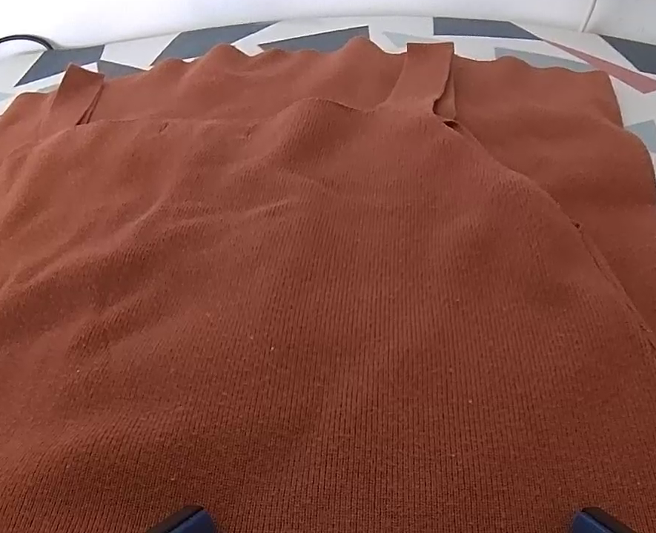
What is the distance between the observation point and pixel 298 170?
0.27 metres

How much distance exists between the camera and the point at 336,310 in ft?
0.65

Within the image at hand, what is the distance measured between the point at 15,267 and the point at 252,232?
0.402ft

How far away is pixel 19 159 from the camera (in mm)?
337

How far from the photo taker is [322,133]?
0.967 ft

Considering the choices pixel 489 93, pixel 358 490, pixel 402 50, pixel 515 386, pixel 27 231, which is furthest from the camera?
pixel 402 50

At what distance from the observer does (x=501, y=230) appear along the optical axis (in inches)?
8.50

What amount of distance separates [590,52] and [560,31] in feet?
0.21

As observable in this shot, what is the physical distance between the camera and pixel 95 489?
13.4 centimetres

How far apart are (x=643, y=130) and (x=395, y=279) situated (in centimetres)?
26.4

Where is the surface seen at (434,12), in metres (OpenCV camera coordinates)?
(0.106, -0.285, 0.563)

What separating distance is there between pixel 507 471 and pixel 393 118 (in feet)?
0.73

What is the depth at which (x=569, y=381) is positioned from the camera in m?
0.17

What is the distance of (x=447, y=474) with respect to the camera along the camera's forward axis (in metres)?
0.13

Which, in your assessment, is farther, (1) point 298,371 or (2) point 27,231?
(2) point 27,231

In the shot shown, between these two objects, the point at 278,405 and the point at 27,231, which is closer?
the point at 278,405

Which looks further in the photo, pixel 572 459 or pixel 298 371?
pixel 298 371

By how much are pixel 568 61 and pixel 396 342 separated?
39.3 centimetres

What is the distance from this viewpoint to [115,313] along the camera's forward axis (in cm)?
21.0

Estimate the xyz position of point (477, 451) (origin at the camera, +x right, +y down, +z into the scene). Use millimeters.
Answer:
(39, 48, 138)

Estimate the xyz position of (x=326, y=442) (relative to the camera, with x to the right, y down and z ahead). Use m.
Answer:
(-0.001, 0.050, 0.154)

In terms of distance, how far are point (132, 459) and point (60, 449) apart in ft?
0.08

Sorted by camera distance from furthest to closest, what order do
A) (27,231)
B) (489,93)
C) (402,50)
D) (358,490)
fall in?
(402,50)
(489,93)
(27,231)
(358,490)
